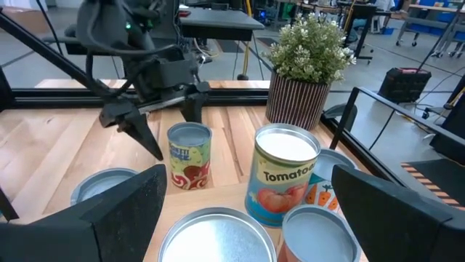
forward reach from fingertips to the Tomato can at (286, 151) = 0.115m
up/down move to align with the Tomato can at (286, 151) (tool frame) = down by 0.043m
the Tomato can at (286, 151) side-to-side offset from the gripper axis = right by 0.044m
